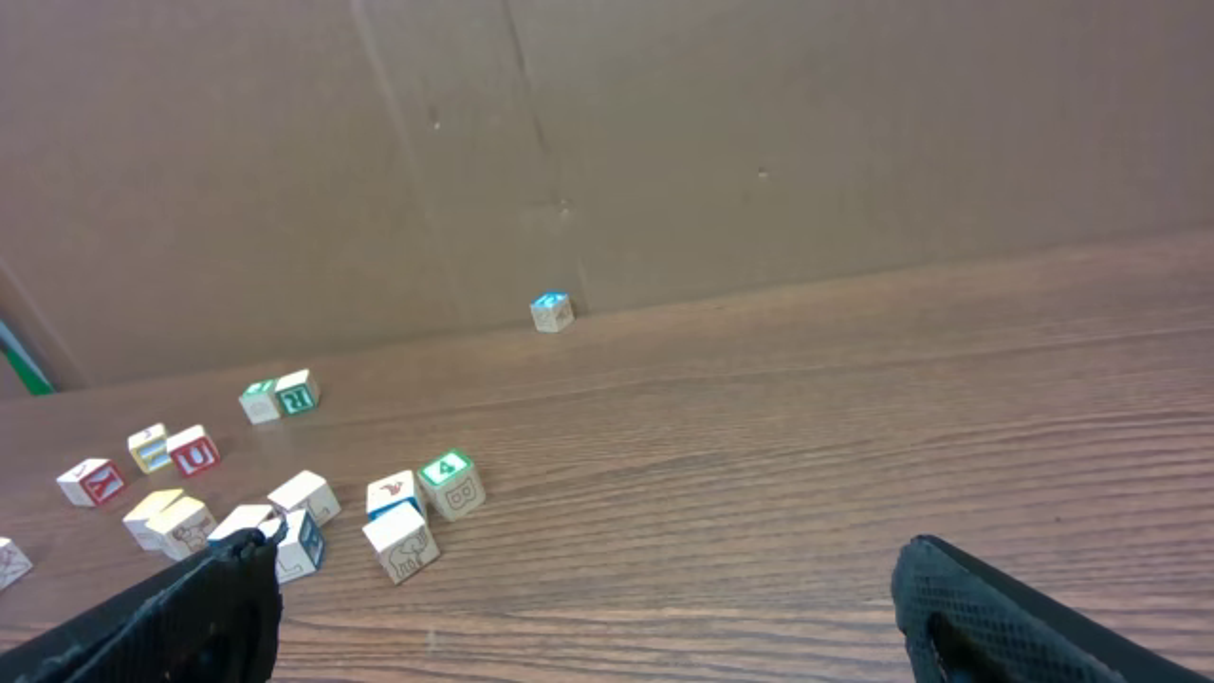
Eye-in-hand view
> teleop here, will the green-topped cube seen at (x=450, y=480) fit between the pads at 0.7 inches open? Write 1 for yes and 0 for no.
0
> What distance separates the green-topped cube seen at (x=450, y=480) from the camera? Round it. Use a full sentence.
The green-topped cube seen at (x=450, y=480) sits 15 inches from the camera.
